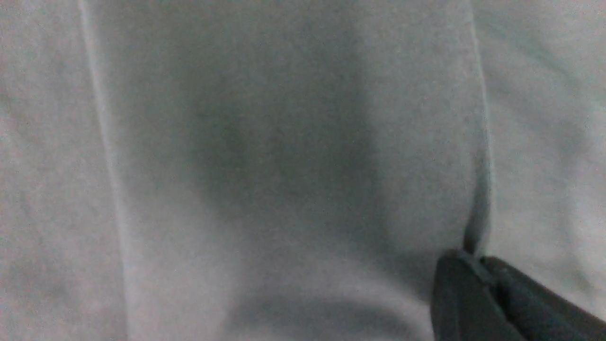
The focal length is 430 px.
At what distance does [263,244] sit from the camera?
130 mm

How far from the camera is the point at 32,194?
127mm

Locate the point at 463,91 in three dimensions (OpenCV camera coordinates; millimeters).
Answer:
(46, -26, 130)

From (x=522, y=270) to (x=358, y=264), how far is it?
2.04 inches

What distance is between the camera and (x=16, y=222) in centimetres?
12.7

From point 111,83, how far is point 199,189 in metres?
0.040

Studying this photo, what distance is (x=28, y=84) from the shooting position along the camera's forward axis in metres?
0.126

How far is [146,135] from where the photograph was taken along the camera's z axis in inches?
5.09

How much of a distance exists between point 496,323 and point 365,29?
0.285ft

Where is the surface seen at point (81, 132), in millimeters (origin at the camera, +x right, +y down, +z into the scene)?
(-68, -14, 128)

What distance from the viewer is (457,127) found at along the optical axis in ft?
0.427

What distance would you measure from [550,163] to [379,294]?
6.6 centimetres

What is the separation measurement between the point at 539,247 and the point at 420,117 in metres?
0.055

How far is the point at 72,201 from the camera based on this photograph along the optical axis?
12.8 cm

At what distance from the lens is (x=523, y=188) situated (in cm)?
13.3

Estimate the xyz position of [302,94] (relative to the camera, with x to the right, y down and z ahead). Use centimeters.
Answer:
(-0.3, -2.5, 12.9)

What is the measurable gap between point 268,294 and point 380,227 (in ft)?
0.130

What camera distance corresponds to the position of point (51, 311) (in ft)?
0.417
